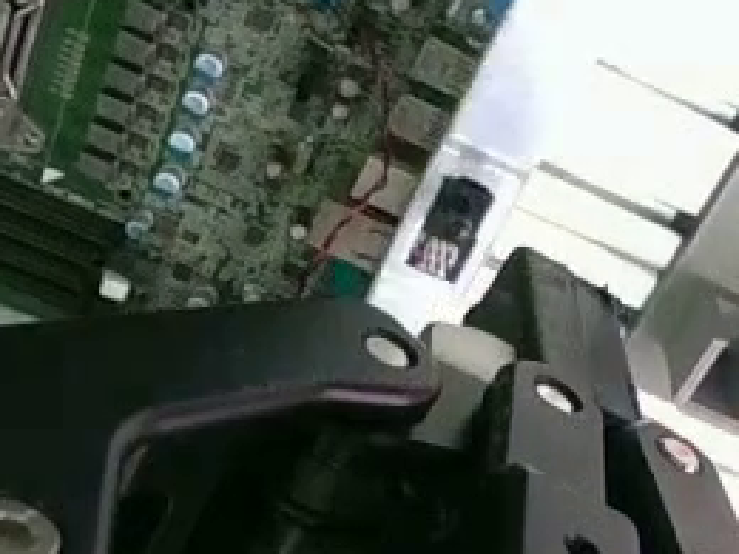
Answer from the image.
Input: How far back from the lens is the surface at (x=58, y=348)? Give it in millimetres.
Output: roughly 95 millimetres
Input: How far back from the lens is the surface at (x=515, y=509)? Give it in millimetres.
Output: roughly 95 millimetres
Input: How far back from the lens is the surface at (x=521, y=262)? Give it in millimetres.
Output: roughly 163 millimetres
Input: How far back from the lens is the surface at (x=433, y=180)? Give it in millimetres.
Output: roughly 196 millimetres
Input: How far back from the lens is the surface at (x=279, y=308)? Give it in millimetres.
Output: roughly 116 millimetres
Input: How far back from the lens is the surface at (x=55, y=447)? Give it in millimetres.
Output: roughly 84 millimetres
